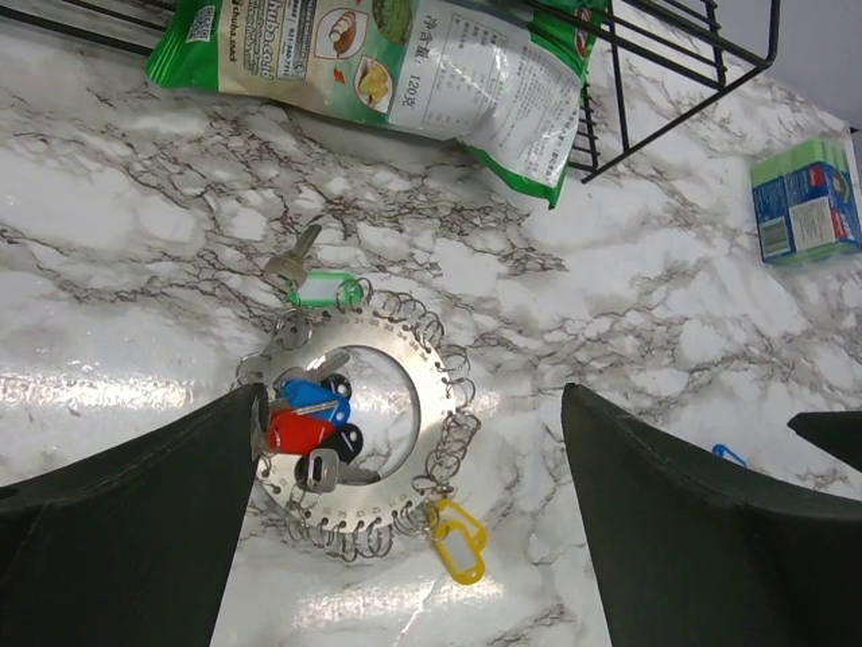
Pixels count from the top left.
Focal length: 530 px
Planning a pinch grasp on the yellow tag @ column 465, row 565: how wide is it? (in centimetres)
I'd put it at 2 cm.
